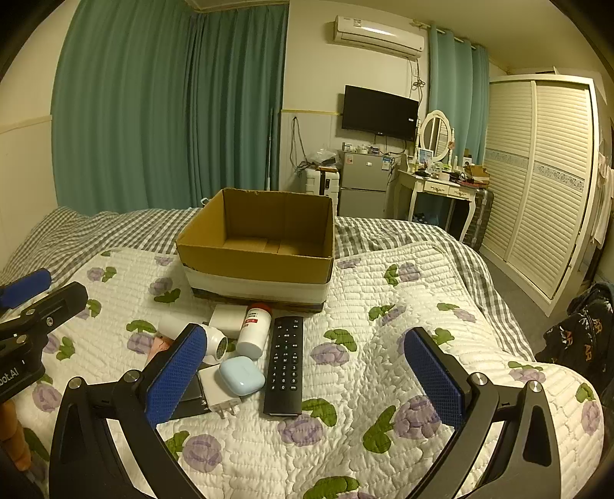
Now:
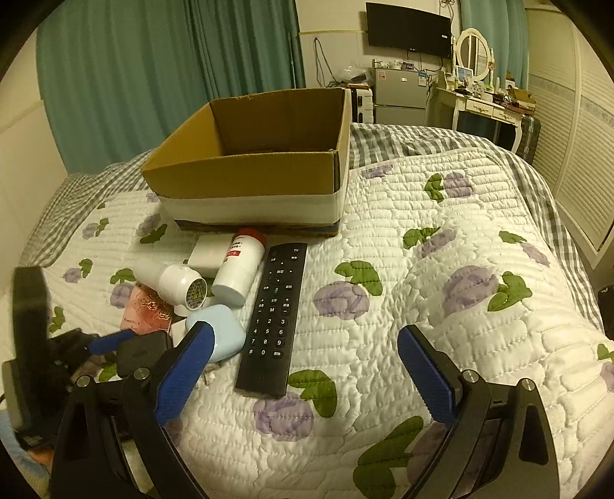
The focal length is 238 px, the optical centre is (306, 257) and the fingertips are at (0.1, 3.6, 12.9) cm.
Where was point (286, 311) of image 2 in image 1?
[295, 361]
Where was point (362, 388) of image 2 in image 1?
[351, 405]
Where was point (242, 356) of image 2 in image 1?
[264, 392]
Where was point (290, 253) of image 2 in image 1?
[292, 323]
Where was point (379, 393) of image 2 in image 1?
[363, 405]
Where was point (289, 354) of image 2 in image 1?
[301, 388]
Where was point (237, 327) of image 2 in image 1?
[259, 373]
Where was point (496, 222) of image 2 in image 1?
[437, 297]
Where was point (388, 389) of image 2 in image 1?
[369, 401]
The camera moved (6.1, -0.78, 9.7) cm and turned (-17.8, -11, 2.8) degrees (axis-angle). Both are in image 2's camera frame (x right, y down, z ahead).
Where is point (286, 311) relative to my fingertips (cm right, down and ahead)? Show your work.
In image 1: (295, 361)
Lens distortion: small
Without the rotation = (295, 361) rotated by (17.8, 11, -2.8) degrees = (343, 281)
Parallax in x = 343 - 286 = 57 px
Pixels from centre = 343 - 306 = 37 px
Depth = (focal length × move right - pixels from centre × move ahead) / parallax = (238 × 6.1 - 37 × 9.7) / 57 = (1451.8 - 358.9) / 57 = 1092.9 / 57 = 19.2 cm
Right of the camera = (x - centre x) × depth / focal length = (286 - 306) × 19.2 / 238 = -1.6 cm
Down from the camera = (y - centre y) × depth / focal length = (311 - 257) × 19.2 / 238 = 4.4 cm
Offset = (right, down, depth) - fingertips = (-1.6, 4.4, 19.2) - (0.1, 3.6, 12.9) = (-1.7, 0.8, 6.3) cm
Between the fingers? no
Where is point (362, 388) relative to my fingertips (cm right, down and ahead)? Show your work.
In image 1: (351, 405)
Lens distortion: too large to triangulate
Depth by eye ≈ 14.7 cm
Right of the camera ≈ 3.9 cm
Down from the camera ≈ 9.3 cm
Offset = (right, down, depth) - fingertips = (3.9, 9.3, 14.7) - (0.1, 3.6, 12.9) = (3.8, 5.7, 1.8) cm
Between the fingers? no
